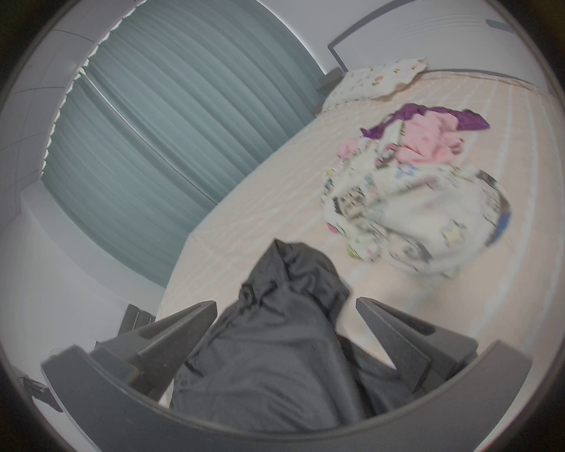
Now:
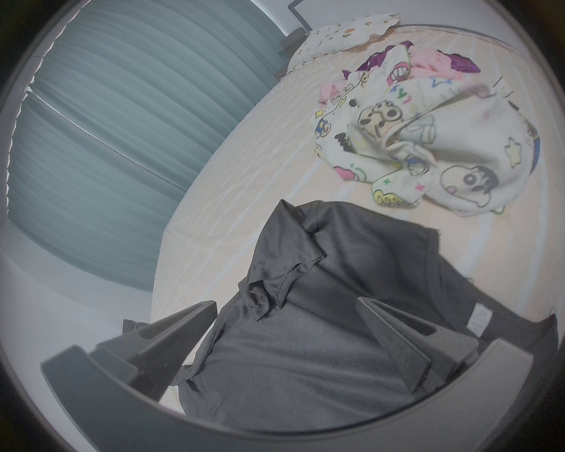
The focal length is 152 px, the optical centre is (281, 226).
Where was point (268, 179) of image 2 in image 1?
[283, 217]
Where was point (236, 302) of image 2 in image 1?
[236, 303]
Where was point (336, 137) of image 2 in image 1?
[333, 199]
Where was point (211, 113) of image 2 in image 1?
[249, 139]
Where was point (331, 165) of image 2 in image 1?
[325, 220]
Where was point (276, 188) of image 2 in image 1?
[288, 226]
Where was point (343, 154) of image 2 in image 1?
[334, 214]
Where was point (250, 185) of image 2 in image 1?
[269, 218]
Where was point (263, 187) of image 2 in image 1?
[278, 223]
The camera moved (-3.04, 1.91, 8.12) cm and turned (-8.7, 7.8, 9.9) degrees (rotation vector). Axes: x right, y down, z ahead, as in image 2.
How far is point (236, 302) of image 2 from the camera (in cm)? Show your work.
Same point in image 1: (236, 303)
Lens distortion: too large to triangulate
Depth by eye ≈ 20.8 cm
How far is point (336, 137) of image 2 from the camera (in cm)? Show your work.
Same point in image 1: (333, 199)
Lens distortion: too large to triangulate
Depth by eye ≈ 18.4 cm
